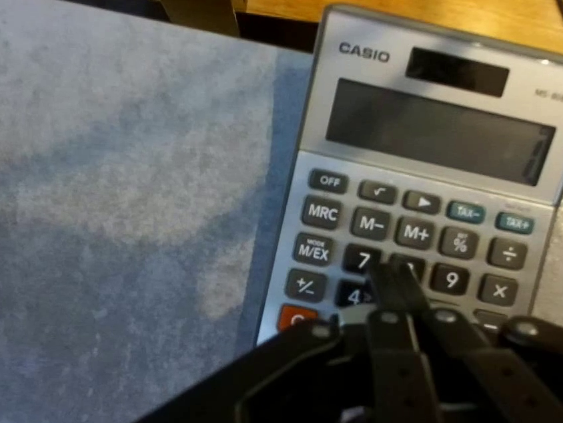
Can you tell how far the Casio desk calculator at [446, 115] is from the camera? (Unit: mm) 182 millimetres
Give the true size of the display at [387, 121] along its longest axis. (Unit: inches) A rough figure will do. 3 inches
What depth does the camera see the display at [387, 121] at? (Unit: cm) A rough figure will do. 18 centimetres
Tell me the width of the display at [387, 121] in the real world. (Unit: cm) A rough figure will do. 2 centimetres
